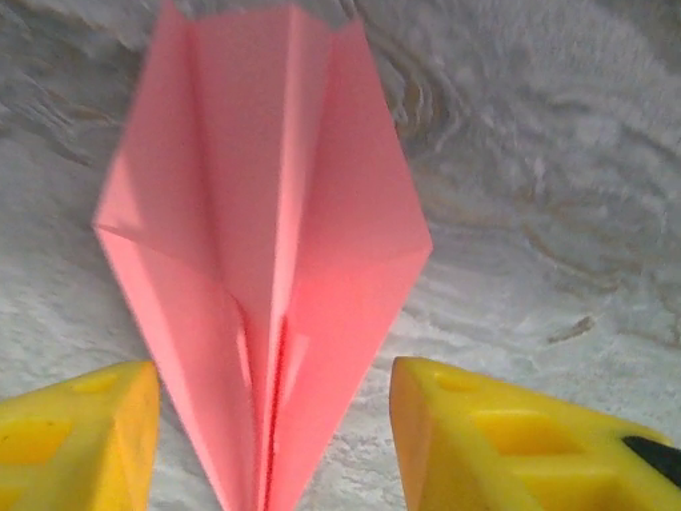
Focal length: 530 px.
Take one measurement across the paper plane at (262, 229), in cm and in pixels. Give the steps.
Physical size ≈ 16.1 cm
Endpoints: (193, 19), (331, 439)
Apparent size = √((331 − 193)² + (439 − 19)²) = 442 px
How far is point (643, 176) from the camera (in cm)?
24.0
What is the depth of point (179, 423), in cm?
19.1
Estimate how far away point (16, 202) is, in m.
0.192
